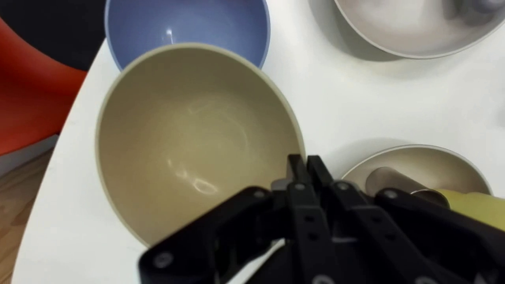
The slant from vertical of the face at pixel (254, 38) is 33 degrees.
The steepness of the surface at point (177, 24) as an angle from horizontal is 7 degrees.
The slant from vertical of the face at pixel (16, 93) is 2 degrees.
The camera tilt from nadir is 13 degrees.
